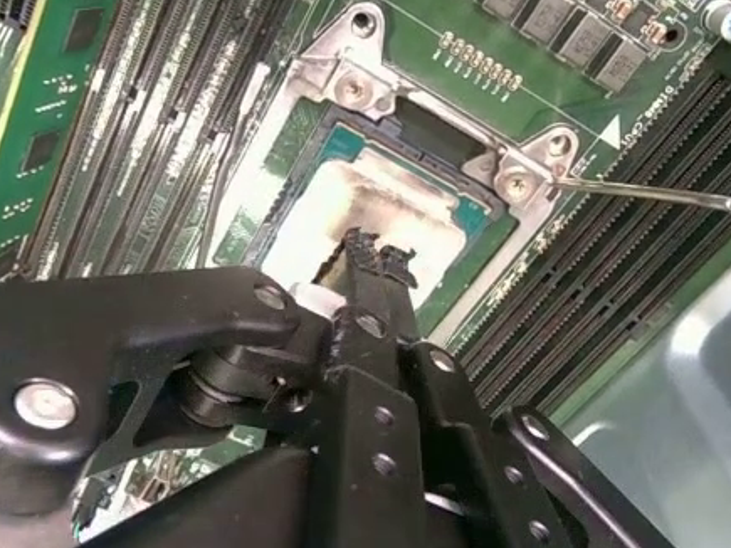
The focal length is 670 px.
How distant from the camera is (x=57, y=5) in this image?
0.400 ft

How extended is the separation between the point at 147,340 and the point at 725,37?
13.7 centimetres

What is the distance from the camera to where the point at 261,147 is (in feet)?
0.542

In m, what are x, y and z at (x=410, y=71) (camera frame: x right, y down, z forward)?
(0.010, -0.047, 0.159)

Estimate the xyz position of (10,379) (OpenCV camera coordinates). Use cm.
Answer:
(-3.7, 1.1, 6.6)

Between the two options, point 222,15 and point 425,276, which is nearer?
point 222,15

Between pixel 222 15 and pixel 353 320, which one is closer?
pixel 353 320

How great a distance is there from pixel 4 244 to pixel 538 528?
137mm

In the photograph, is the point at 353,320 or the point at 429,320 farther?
the point at 429,320

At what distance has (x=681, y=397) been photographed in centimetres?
18.4

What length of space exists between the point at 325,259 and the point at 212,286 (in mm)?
70

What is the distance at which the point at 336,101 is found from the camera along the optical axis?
0.156 meters

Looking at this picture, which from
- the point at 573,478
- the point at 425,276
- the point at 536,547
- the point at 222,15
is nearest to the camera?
the point at 536,547

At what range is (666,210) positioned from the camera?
0.583ft

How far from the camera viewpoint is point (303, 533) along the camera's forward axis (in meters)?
0.071

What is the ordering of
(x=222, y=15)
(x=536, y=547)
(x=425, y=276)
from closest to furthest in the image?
1. (x=536, y=547)
2. (x=222, y=15)
3. (x=425, y=276)

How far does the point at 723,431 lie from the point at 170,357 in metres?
0.142

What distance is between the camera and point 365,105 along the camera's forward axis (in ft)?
0.517

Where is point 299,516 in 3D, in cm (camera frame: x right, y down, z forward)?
(-0.7, 2.8, 7.4)

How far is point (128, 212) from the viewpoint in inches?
6.78

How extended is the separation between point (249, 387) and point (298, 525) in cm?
3.7

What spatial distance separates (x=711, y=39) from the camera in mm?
158

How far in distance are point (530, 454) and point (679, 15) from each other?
0.106m
